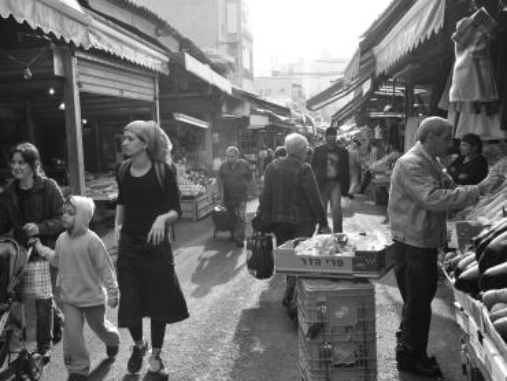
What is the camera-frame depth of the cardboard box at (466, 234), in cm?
474.6
